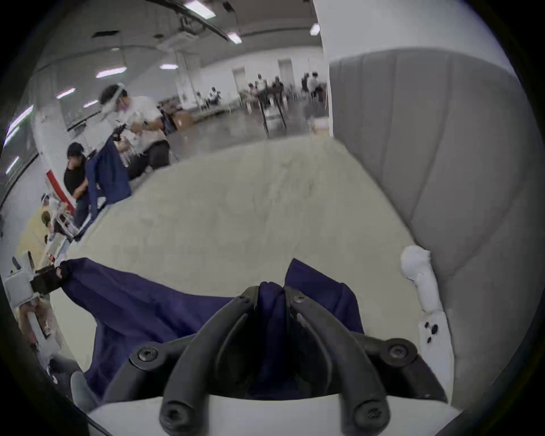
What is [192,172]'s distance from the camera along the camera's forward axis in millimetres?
670

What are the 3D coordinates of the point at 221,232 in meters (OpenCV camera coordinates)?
(-0.123, 0.034, 0.376)

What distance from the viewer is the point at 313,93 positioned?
16.291ft

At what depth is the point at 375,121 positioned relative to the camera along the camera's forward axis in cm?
32.3

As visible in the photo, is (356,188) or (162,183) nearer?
(356,188)

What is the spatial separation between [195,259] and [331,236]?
0.30 metres

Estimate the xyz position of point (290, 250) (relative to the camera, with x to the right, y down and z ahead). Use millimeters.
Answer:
(35, 63, 315)

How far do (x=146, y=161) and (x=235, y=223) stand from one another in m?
1.27

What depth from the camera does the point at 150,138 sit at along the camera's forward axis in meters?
0.95

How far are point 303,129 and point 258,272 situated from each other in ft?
9.17

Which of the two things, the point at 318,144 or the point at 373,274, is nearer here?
the point at 373,274

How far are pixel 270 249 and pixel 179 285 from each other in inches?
8.41

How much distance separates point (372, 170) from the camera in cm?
41.6

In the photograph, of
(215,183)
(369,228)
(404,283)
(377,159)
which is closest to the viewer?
(404,283)

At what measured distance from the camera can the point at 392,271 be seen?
0.24 meters

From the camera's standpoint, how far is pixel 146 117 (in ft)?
2.70

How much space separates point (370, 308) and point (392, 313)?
0.04 metres

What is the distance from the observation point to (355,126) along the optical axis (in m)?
0.45

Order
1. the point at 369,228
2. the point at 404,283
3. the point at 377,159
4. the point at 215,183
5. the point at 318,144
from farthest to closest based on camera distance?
the point at 318,144 → the point at 215,183 → the point at 377,159 → the point at 369,228 → the point at 404,283

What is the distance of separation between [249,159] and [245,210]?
12.45 inches

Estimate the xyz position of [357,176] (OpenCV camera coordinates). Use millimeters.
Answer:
(264, -130, 449)

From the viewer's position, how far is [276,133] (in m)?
2.52

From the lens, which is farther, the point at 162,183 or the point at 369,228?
the point at 162,183
